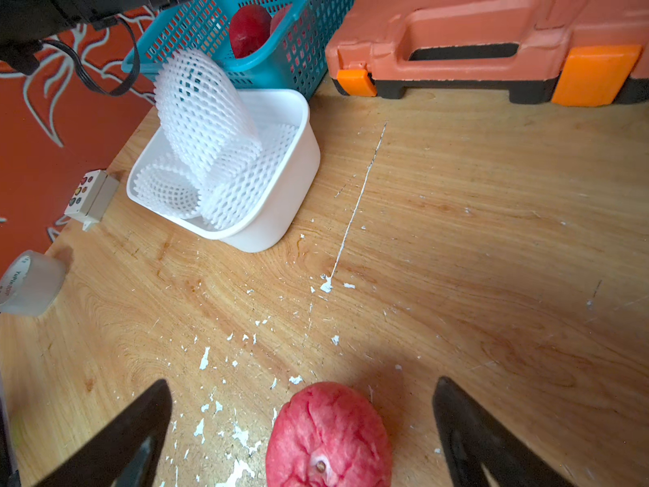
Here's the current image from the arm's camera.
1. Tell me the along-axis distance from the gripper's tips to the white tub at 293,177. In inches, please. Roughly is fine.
about 8 inches
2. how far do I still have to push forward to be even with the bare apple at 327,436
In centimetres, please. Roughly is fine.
about 2 centimetres
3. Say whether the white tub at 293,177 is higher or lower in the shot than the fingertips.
higher
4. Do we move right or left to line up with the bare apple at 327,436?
right
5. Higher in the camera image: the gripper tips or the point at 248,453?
the gripper tips
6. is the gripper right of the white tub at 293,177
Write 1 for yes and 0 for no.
1
